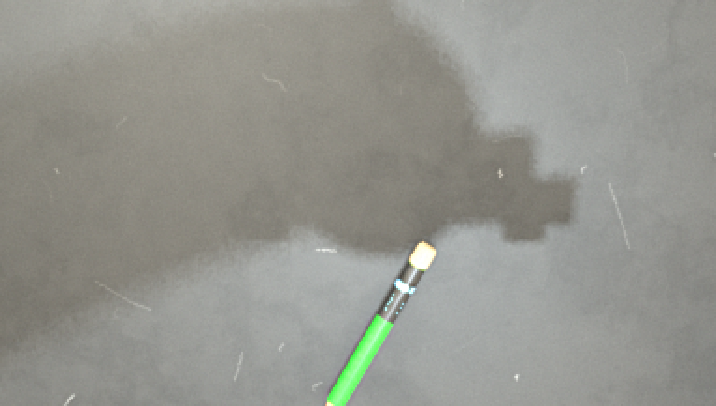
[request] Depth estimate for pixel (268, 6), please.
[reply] ~23.8 cm.
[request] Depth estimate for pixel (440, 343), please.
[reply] ~26.1 cm.
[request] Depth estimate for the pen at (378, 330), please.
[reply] ~25.4 cm.
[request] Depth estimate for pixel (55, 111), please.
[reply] ~25.1 cm.
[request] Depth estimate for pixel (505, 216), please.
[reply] ~24.8 cm.
